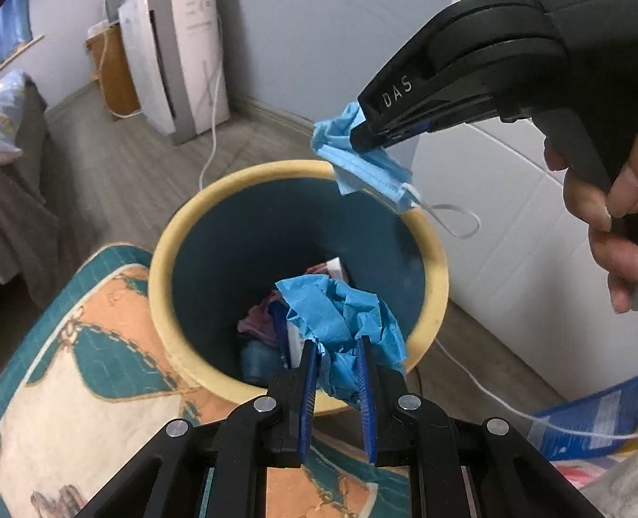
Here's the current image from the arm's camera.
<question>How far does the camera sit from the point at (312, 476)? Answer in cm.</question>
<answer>15.9</answer>
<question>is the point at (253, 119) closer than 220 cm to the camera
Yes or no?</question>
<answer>Yes.</answer>
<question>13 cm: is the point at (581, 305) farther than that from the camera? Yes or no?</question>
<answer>Yes.</answer>
